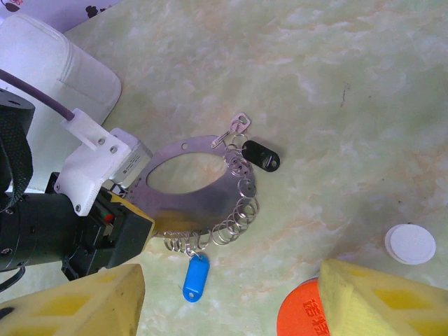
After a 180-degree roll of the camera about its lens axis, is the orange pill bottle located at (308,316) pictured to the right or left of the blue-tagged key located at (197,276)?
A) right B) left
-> B) left
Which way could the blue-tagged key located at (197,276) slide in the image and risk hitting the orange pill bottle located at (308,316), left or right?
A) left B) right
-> B) right
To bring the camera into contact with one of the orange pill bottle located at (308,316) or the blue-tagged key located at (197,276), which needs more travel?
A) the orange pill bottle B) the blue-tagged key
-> B) the blue-tagged key
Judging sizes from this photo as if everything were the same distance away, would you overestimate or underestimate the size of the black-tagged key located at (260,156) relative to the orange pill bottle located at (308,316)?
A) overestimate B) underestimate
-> B) underestimate
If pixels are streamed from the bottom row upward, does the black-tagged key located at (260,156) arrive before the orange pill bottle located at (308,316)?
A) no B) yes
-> A) no
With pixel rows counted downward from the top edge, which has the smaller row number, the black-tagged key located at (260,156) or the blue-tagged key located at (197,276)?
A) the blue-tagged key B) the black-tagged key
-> B) the black-tagged key
